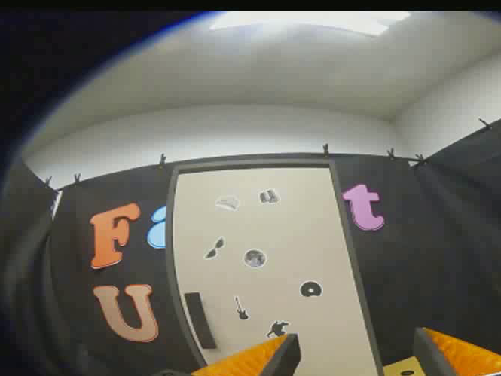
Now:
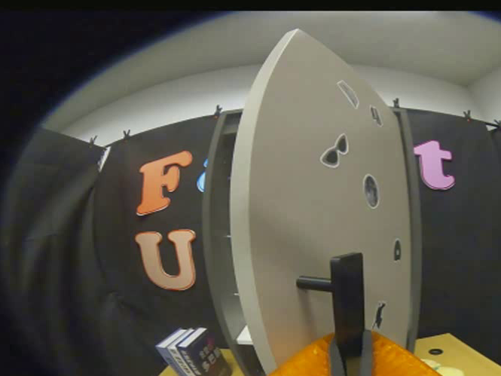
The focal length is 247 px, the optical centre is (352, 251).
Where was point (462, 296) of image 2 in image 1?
[410, 322]
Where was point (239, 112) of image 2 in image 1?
[194, 170]
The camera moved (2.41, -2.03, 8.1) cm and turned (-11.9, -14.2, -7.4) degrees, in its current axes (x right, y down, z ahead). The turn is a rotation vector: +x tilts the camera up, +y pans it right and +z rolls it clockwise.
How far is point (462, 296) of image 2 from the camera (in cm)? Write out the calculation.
Match in image 1: (410, 322)
Lens distortion: too large to triangulate
Estimated depth ≈ 104.9 cm
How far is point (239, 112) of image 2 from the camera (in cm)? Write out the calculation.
Match in image 1: (194, 170)
Lens distortion: too large to triangulate
Estimated depth ≈ 41.2 cm
